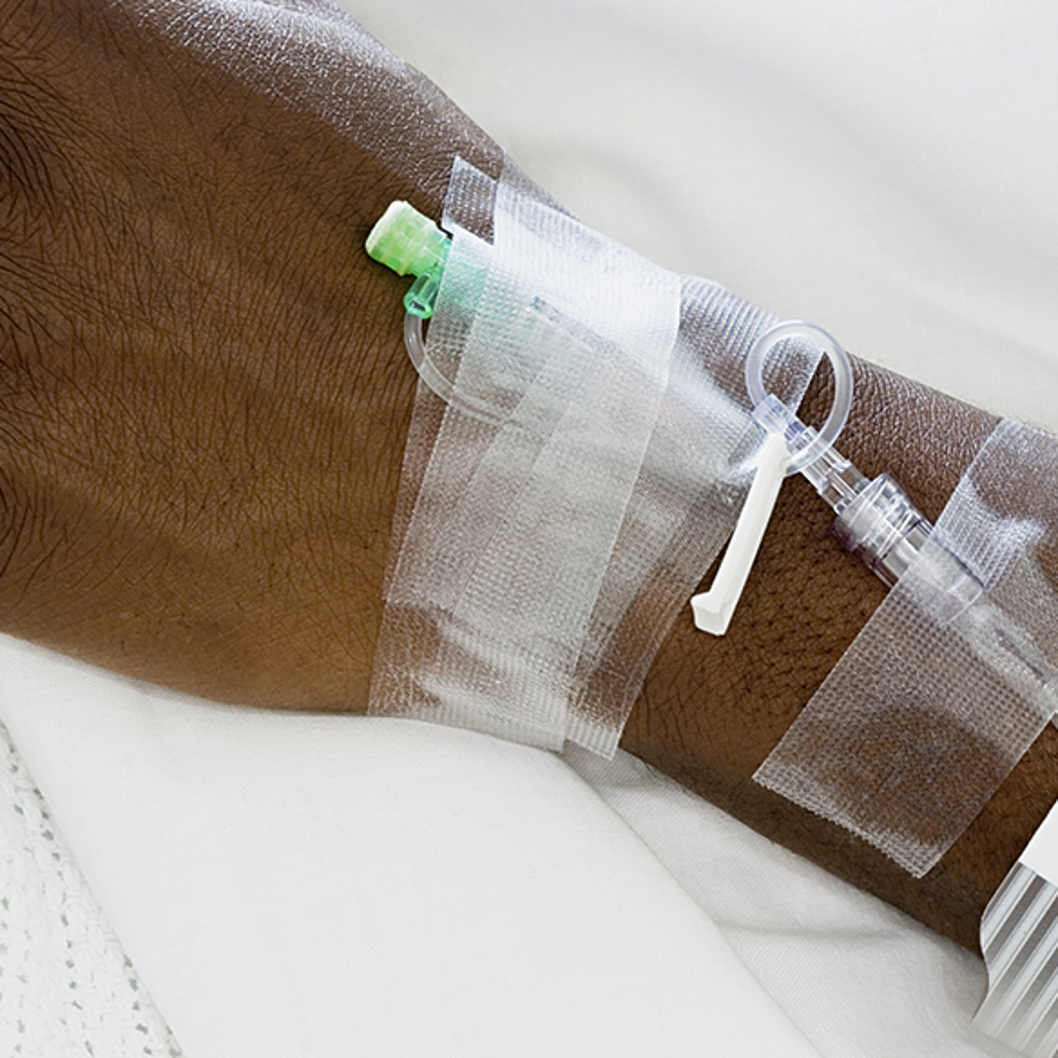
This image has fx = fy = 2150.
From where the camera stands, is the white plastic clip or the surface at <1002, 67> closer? Looks like the white plastic clip.
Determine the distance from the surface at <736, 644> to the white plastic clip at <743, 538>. It's about 0.021 m.
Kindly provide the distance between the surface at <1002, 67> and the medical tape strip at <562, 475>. Around 0.109 m.
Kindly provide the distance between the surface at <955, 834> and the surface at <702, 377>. About 0.076 m, straight-line.
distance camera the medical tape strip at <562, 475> Somewhere near 0.310 m.
